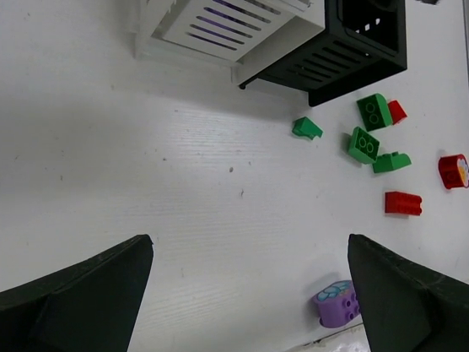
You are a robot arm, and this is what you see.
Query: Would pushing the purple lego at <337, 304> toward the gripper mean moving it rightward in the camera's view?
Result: no
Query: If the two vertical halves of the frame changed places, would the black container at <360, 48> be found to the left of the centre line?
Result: yes
